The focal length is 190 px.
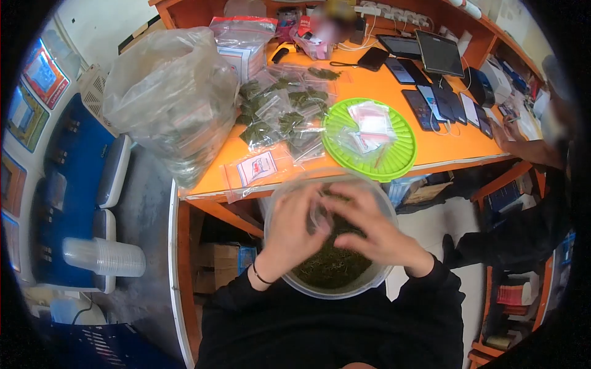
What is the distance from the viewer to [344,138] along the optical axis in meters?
0.421

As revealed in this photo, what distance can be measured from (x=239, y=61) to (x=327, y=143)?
32.5cm

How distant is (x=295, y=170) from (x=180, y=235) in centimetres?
33.8

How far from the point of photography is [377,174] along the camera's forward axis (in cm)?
37.6

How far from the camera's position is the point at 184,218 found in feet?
1.481

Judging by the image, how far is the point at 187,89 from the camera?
8.56 inches

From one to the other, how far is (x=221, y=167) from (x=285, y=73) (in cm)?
31.8

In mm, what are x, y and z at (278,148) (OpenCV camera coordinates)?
(-30, -79, 428)

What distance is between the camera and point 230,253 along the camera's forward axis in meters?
0.794

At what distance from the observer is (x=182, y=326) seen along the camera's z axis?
11.89 inches

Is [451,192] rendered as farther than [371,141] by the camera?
Yes

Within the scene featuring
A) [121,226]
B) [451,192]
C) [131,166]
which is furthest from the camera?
[451,192]

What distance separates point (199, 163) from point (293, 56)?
498mm

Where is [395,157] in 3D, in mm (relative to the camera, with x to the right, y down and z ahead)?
(241, -59, 394)

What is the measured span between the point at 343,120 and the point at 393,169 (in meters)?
0.175

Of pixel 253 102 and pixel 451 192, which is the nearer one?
pixel 253 102

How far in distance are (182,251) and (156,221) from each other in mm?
105

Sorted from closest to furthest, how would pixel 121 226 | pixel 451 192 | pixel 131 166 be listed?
pixel 121 226, pixel 131 166, pixel 451 192

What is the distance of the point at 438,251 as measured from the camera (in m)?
0.998

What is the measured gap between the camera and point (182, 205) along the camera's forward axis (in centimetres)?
45.4

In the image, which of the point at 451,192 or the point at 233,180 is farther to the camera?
the point at 451,192

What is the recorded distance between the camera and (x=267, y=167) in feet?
1.335

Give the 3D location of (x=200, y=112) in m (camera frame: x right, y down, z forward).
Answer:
(-0.162, -0.126, 0.296)
